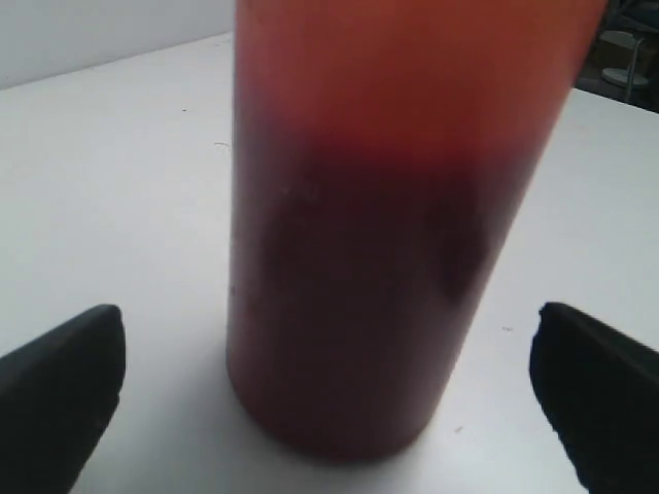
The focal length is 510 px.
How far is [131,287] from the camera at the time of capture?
18.1 cm

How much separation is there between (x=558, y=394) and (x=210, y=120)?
0.235 m

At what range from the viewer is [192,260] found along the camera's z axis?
7.67 inches

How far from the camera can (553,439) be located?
150mm

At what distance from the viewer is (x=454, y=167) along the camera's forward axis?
0.290ft

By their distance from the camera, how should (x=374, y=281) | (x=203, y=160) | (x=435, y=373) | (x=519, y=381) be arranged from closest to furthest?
(x=374, y=281)
(x=435, y=373)
(x=519, y=381)
(x=203, y=160)

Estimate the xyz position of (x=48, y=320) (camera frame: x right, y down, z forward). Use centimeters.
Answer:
(-9.1, 3.1, 16.7)

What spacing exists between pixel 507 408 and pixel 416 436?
0.032m

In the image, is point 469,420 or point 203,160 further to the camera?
point 203,160

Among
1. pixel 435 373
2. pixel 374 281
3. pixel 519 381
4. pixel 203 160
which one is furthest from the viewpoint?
pixel 203 160

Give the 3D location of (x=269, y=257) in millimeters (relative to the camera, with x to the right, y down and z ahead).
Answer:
(-13, 7, 110)

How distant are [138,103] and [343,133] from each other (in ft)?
0.793

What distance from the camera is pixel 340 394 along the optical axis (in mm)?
124

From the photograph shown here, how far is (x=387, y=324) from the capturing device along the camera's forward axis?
0.110 metres

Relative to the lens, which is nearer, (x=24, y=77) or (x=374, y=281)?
(x=374, y=281)

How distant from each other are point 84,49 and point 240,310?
0.900 feet

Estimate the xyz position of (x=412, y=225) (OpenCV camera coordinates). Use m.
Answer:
(0.016, 0.000, 0.095)

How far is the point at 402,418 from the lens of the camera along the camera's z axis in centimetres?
13.4

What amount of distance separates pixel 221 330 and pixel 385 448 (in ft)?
0.212

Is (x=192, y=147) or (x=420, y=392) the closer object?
(x=420, y=392)

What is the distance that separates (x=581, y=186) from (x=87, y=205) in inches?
9.42

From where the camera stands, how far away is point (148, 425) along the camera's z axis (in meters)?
0.142

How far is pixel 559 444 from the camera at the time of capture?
5.85 inches
